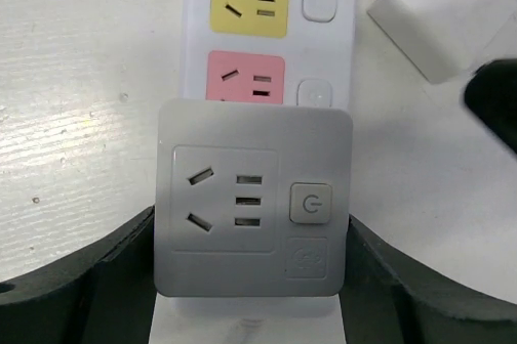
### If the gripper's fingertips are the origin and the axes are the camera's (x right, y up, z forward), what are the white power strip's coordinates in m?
(0.041, 0.071, 0.038)

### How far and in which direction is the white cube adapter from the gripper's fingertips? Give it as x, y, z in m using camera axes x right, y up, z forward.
(0.000, 0.009, -0.029)

